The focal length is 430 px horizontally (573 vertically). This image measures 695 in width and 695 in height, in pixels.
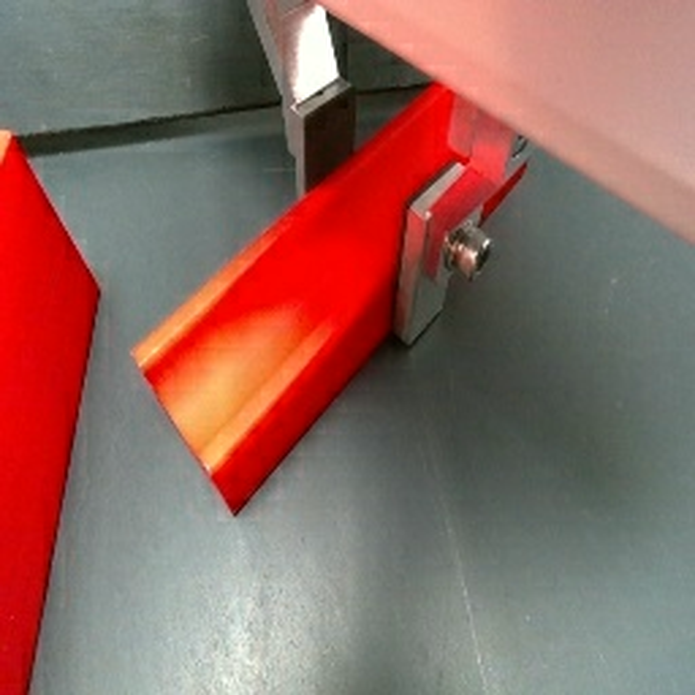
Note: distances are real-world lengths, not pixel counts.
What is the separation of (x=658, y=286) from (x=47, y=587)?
20.2 cm

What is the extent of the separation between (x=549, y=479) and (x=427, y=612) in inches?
1.78

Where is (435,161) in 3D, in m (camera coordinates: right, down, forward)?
(0.033, -0.049, 0.146)

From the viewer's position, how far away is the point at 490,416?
128 mm

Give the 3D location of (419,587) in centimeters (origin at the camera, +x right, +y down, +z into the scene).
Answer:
(2.0, 4.6, 10.8)

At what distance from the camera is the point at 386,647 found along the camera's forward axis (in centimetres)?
10.3

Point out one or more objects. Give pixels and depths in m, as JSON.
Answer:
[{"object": "dark grey floor", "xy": [490, 544], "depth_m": 0.112}]

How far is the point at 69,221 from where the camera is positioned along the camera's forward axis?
0.171 meters

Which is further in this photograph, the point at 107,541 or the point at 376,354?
the point at 376,354

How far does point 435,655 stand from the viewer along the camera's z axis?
0.101 metres

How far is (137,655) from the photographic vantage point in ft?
0.338

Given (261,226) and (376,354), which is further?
(261,226)

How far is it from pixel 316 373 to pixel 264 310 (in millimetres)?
19

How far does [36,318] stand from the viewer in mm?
117

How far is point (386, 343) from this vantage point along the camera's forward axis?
0.463ft

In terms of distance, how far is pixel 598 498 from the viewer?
0.382 ft

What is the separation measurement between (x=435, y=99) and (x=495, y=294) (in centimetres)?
6.0

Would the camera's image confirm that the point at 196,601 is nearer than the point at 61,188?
Yes
